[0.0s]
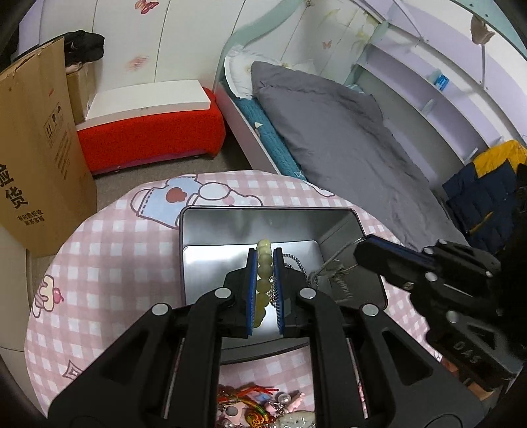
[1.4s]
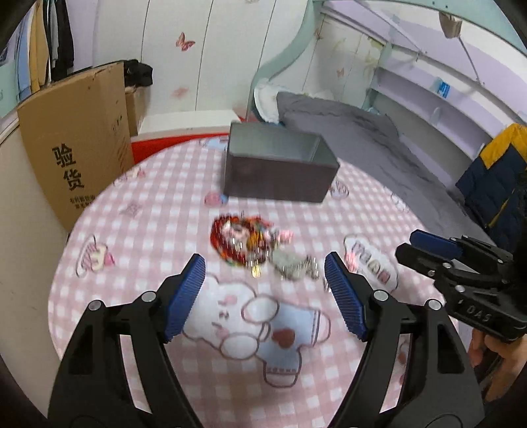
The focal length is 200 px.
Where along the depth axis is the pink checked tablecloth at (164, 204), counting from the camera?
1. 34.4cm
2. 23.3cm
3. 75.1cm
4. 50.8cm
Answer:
2
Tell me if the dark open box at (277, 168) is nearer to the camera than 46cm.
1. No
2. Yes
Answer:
2
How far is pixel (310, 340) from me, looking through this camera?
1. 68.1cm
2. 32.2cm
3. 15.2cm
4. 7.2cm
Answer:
3
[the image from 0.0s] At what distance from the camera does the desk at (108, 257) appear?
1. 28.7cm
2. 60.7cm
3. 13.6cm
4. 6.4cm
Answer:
3
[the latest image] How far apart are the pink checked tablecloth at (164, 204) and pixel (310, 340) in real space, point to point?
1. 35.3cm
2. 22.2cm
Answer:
2
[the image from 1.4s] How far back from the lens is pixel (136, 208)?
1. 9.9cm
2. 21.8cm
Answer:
2
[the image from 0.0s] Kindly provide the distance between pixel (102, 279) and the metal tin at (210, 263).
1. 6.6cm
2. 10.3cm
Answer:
2
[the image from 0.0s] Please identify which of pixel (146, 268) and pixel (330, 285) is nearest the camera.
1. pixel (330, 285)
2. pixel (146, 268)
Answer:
2
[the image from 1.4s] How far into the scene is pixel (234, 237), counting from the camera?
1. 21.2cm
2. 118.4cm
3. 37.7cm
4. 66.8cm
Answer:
1
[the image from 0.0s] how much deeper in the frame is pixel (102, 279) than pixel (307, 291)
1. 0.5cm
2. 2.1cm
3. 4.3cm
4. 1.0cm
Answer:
3
